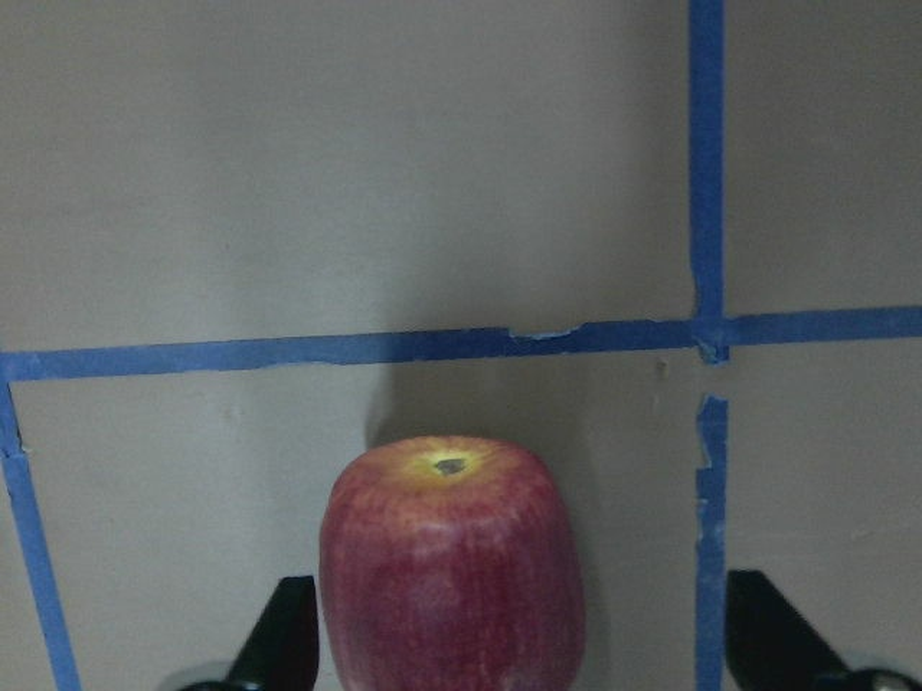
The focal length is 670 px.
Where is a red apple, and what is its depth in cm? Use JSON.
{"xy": [453, 589], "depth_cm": 15.9}
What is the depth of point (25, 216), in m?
0.21
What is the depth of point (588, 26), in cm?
19.2
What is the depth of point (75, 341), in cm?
22.1
